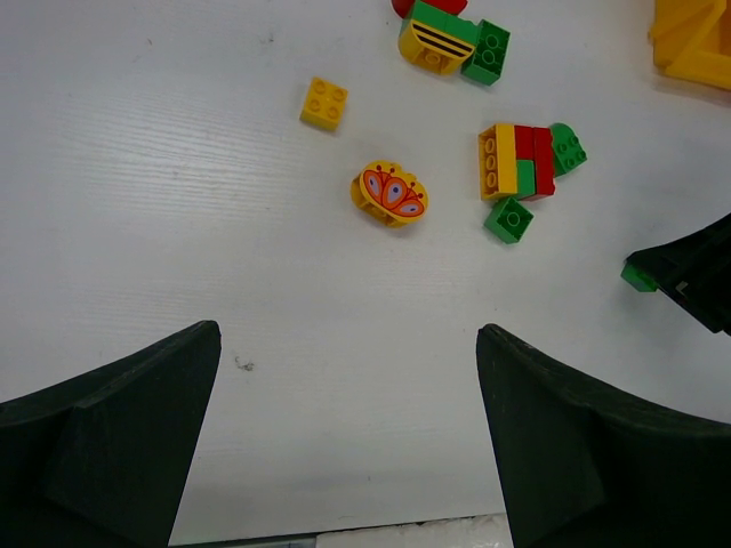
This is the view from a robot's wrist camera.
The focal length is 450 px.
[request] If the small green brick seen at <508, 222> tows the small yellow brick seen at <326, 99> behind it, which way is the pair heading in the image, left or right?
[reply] right
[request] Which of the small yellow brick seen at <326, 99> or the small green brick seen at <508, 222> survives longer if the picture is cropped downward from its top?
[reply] the small green brick
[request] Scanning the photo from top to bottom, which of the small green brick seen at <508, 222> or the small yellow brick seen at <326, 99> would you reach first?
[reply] the small yellow brick
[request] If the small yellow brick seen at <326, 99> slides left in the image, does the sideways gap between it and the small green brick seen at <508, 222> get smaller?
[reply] no
